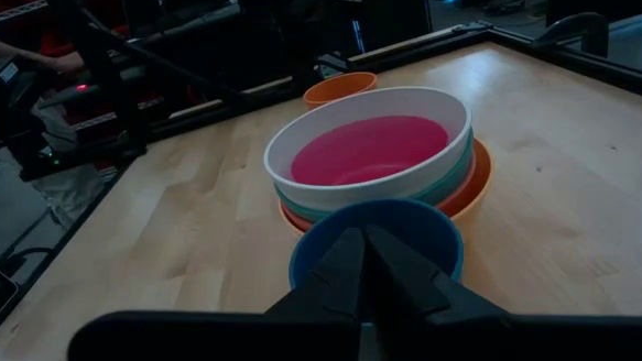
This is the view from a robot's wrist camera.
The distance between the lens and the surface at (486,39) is 690 millimeters.
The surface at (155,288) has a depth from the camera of 346 millimeters.
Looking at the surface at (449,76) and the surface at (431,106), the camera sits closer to the surface at (431,106).
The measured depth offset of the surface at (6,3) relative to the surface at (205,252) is 1477 millimeters.
